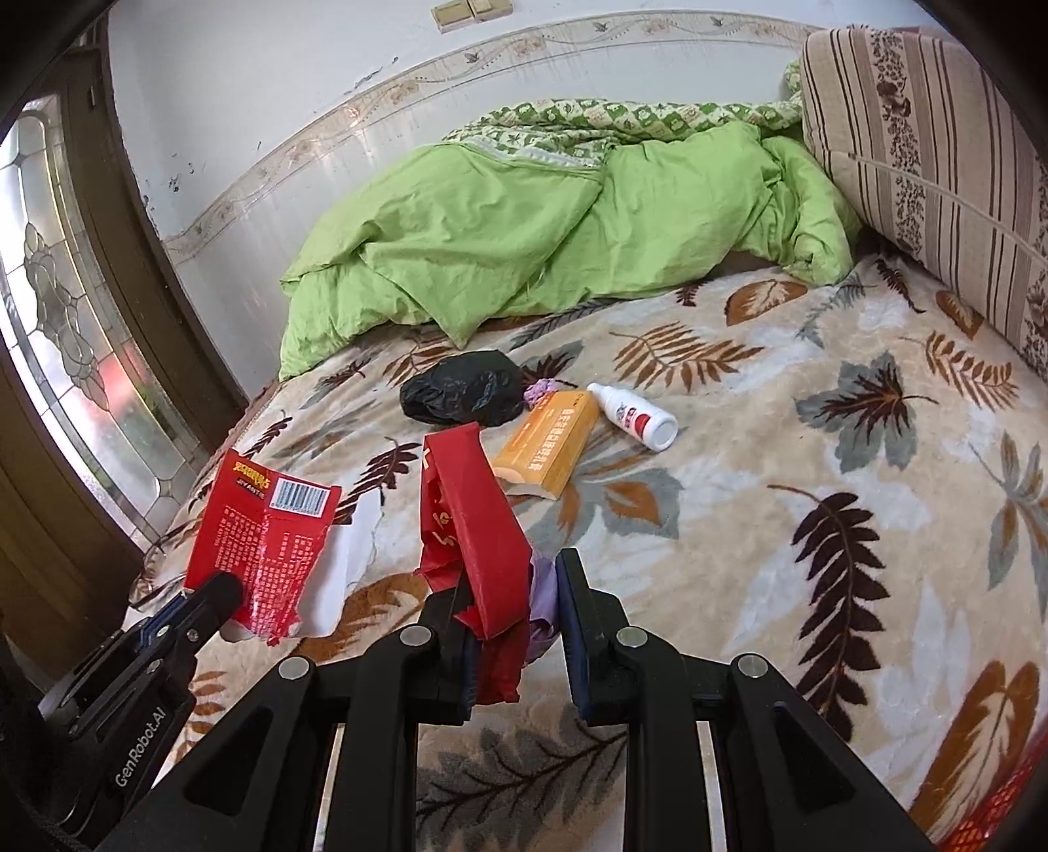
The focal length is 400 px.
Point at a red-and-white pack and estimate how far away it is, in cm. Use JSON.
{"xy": [267, 522], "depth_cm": 16.3}
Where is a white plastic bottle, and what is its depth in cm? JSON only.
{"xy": [635, 415], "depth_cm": 29.1}
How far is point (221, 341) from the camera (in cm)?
94.6
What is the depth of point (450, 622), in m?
0.082
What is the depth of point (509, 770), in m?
0.147
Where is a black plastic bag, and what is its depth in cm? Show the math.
Pixel: (471, 386)
Opposite edges: (401, 388), (523, 388)
Span in the image = 523 - 401 = 122 px
Physical span ≈ 11.8 cm
Distance = focal length · physical span / span in the image = 400 · 11.8 / 122 = 38.7 cm
